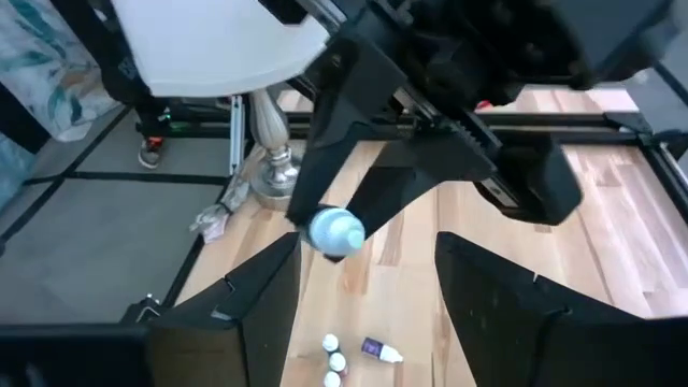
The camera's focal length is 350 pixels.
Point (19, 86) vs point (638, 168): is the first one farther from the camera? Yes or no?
yes

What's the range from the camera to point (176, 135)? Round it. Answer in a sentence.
The range from the camera to point (176, 135) is 0.80 m.

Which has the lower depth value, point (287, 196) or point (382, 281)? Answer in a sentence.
Of the two, point (287, 196) and point (382, 281), the one nearest the camera is point (382, 281).

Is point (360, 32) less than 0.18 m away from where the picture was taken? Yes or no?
yes

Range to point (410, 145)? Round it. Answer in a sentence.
The distance from the camera to point (410, 145) is 0.17 m.

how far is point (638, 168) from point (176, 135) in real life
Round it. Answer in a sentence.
Measured point to point, point (176, 135) and point (638, 168) are 0.91 m apart.

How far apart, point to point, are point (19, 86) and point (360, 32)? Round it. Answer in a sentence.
The real-world distance between point (19, 86) and point (360, 32) is approximately 2.84 m.

